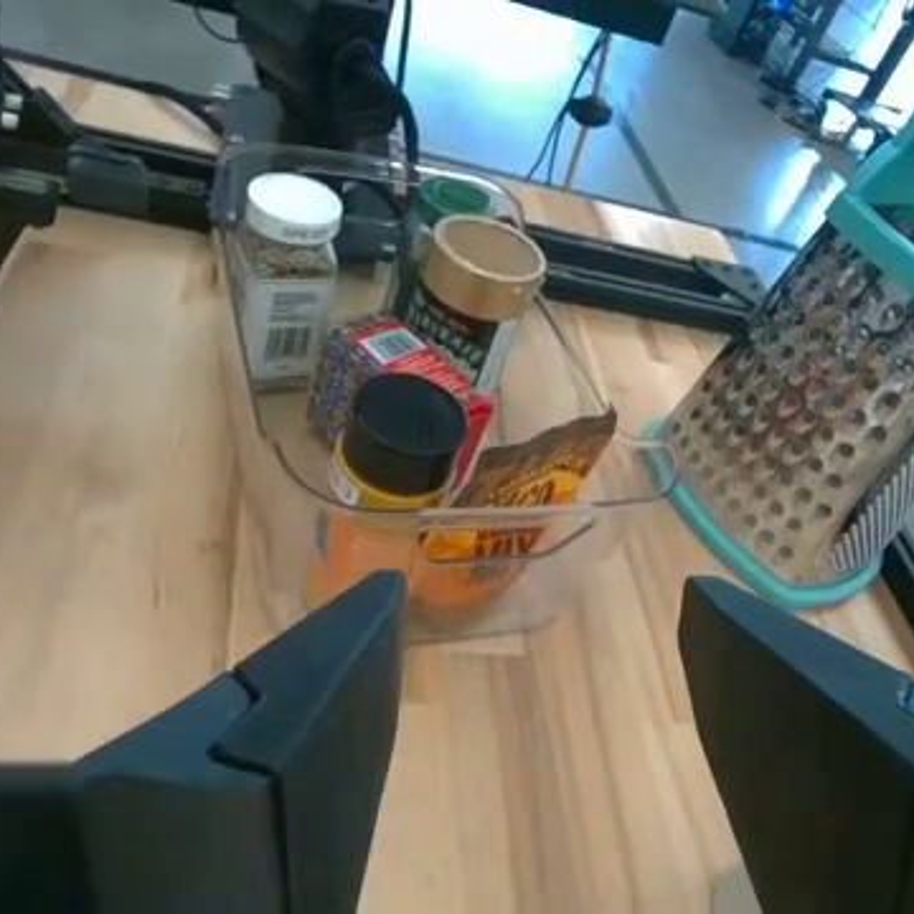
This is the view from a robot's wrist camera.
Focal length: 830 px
Still short of the teal-handled metal grater located at (872, 356) after the jaws advance 60 cm straight ahead?
1: Yes 2: No
2
Sideways adjustment for the teal-handled metal grater located at (872, 356)?
1: left by 18.0 cm 2: right by 18.0 cm
2
